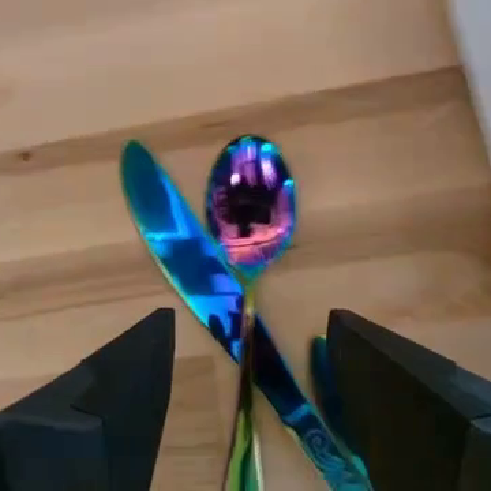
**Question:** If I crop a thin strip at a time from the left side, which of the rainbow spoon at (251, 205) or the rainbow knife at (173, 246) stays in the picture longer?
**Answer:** the rainbow spoon

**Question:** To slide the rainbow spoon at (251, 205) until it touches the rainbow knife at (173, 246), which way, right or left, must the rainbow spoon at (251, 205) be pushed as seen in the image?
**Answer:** left

